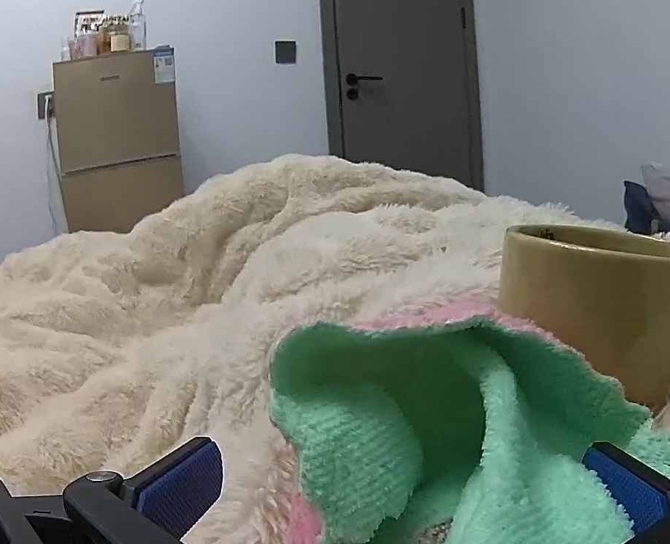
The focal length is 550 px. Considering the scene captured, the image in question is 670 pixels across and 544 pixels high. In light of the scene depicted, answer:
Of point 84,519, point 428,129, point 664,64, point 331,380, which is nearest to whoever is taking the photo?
point 84,519

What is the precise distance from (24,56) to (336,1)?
1.26 metres

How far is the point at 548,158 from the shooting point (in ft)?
6.98

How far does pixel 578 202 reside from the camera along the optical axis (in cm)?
201.3

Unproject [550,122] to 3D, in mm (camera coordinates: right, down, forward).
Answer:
(864, -626, 2082)

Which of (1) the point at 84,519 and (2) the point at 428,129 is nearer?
(1) the point at 84,519

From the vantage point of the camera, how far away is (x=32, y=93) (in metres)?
1.74

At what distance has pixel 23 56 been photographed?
1.69m

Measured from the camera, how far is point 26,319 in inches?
24.95

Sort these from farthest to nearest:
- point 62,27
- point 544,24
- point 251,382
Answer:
1. point 544,24
2. point 62,27
3. point 251,382

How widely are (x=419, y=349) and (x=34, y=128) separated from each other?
2.04m

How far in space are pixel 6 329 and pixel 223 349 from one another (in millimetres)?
457

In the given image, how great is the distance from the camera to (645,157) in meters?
1.67

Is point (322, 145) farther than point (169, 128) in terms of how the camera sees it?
Yes

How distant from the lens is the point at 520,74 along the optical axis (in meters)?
2.19

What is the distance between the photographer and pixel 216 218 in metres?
0.81

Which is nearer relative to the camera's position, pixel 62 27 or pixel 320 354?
pixel 320 354

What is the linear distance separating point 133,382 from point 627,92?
1862mm

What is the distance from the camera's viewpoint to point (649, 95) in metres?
1.61

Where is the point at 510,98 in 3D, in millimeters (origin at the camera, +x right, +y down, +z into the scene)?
(756, -782, 2269)

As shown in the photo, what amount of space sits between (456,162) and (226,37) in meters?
1.18

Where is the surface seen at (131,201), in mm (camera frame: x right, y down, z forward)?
(-626, -221, 1605)

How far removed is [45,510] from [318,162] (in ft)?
2.66
